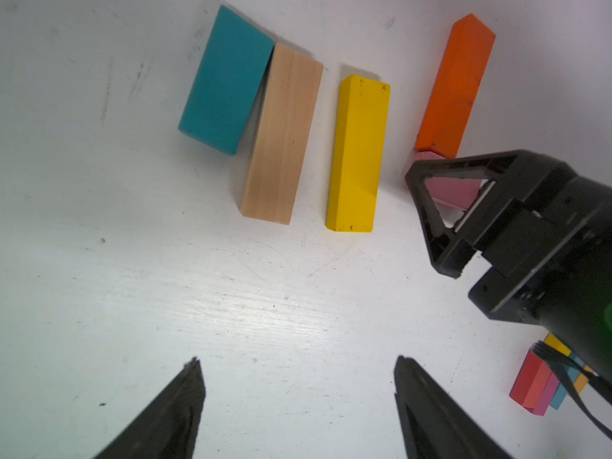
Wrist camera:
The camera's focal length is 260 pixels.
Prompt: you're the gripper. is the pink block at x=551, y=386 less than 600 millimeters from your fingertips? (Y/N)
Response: Y

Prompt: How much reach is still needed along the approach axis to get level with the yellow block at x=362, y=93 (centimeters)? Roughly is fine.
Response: 11

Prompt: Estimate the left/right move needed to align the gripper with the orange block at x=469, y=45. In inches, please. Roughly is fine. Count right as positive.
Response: 4

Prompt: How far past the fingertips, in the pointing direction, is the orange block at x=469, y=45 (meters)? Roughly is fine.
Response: 0.15

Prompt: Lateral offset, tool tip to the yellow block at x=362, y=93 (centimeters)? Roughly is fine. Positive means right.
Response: 3

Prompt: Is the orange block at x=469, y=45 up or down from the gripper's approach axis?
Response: up

